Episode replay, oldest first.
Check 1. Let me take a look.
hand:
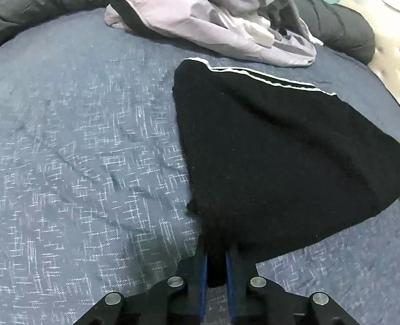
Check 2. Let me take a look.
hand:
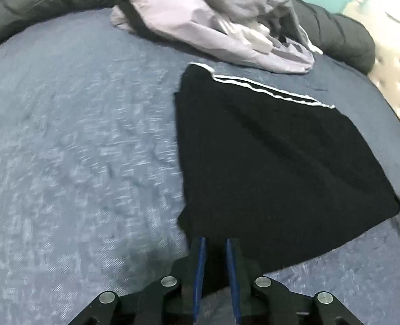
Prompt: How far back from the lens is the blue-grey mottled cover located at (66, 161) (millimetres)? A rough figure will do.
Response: Its depth is about 190mm.

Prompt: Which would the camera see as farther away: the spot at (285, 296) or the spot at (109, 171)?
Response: That's the spot at (109, 171).

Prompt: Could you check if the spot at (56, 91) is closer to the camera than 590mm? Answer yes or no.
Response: yes

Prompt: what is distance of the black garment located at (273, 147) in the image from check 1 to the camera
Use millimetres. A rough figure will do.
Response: Approximately 224mm.

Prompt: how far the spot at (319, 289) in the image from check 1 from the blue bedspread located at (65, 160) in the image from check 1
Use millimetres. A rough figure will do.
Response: Around 315mm, point to point.

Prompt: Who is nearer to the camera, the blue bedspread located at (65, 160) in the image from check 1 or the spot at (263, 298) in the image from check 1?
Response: The spot at (263, 298) in the image from check 1 is nearer.

